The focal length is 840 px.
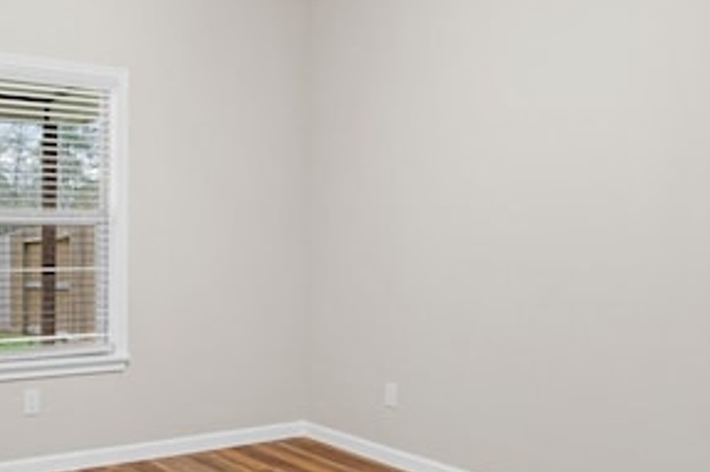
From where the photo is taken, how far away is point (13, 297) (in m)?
4.05

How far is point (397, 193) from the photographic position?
4550 mm

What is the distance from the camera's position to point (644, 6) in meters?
3.50

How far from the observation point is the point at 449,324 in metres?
4.27

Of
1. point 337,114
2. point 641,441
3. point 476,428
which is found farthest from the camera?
point 337,114

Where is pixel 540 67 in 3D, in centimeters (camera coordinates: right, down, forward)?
(78, -73, 387)

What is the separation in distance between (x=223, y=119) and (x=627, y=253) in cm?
232

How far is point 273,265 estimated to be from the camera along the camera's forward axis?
16.5 ft

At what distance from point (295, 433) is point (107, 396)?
1274 mm

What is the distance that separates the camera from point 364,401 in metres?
4.74

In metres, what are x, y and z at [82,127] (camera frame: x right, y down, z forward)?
(-1.43, -0.58, 4.28)

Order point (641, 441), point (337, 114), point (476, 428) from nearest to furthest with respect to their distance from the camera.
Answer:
point (641, 441) → point (476, 428) → point (337, 114)

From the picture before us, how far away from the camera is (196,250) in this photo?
15.3 feet

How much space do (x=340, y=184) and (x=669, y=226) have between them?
1.97 metres

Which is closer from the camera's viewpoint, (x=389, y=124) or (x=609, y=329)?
(x=609, y=329)

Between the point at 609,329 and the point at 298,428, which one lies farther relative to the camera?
the point at 298,428

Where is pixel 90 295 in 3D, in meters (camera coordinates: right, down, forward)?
(-1.41, 0.32, 4.34)

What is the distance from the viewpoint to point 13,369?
13.0 feet

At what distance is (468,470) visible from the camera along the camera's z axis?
4.14m

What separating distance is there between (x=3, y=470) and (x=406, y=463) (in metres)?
2.03

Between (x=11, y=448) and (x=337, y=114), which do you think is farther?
(x=337, y=114)

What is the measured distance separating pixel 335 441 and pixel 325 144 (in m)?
1.73

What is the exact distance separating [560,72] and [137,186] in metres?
2.16
